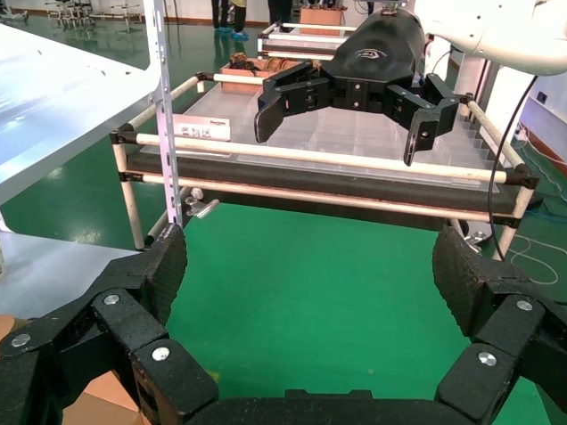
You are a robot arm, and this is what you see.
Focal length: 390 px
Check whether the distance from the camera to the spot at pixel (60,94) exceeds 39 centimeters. yes
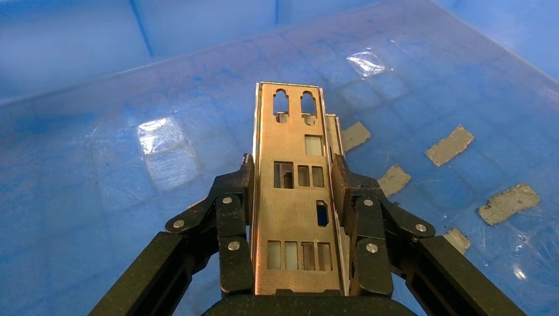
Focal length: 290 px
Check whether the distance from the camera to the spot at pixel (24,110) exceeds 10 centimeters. yes
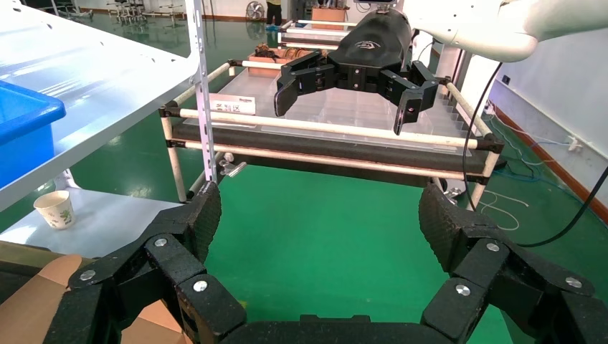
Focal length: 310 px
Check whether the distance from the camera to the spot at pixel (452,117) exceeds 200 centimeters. no
